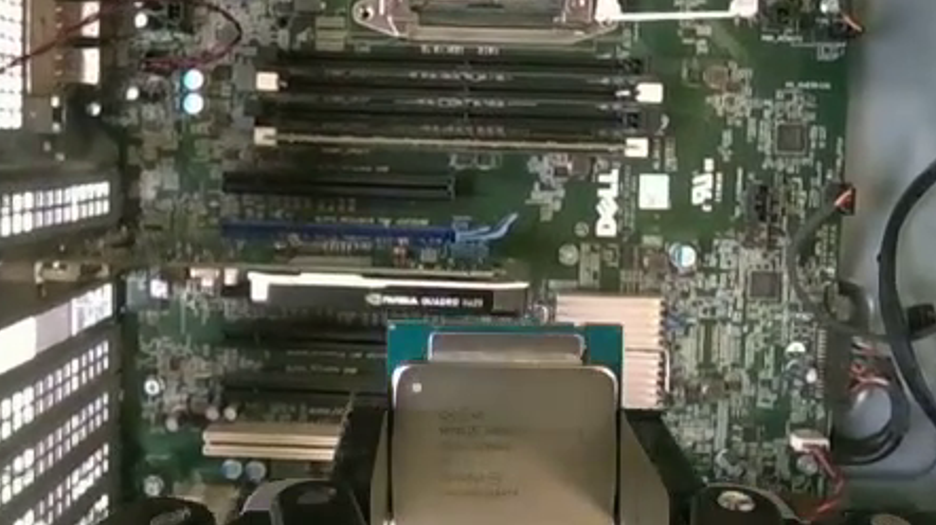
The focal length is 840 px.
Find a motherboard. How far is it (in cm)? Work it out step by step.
Pixel: (488, 30)
Edge pixels: (119, 104), (843, 104)
Size in pixels = 843 - 119 = 724 px
Real size ≈ 28.6 cm
Depth = focal length × real size / size in pixels = 840 × 28.6 / 724 = 33.2 cm
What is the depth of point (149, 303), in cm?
33.5
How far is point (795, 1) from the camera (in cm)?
32.6
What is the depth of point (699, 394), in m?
0.335
